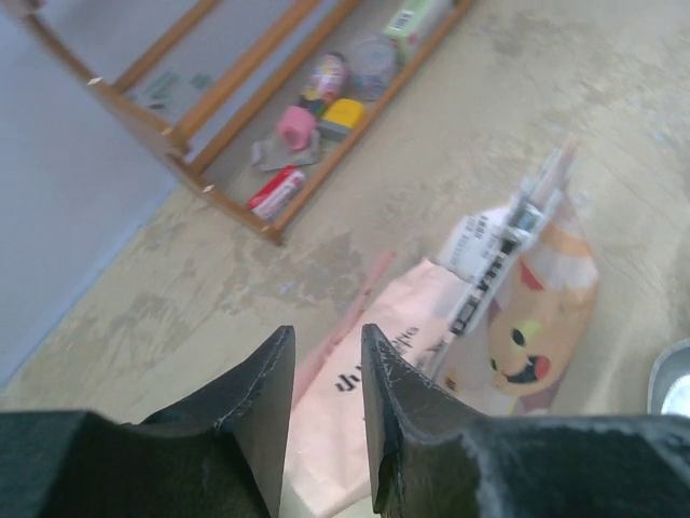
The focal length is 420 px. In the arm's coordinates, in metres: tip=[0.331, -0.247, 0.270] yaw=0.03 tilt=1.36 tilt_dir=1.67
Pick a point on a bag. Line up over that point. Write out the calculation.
Bag: pixel (327, 463)
Where the gripper would land: (422, 432)
Gap right in the picture ≈ -0.029 m
Gap up in the picture ≈ -0.035 m
Picture right, in the arm's axes = (cos(yaw), sin(yaw)) = (cos(0.03), sin(0.03)) = (1.000, 0.030)
Picture up, in the arm's axes = (-sin(yaw), cos(yaw)) = (-0.030, 1.000)
Move = gap right × picture right + gap up × picture up = -0.029 × (1.000, 0.030) + (-0.035) × (-0.030, 1.000) = (-0.028, -0.036) m
Target = tip + move = (0.331, -0.247) + (-0.028, -0.036) = (0.303, -0.283) m
Distance to move = √((-0.028)² + (-0.036)²) = 0.046 m
Lined up to begin with (within 0.02 m)? 0.046 ≥ 0.02, so no
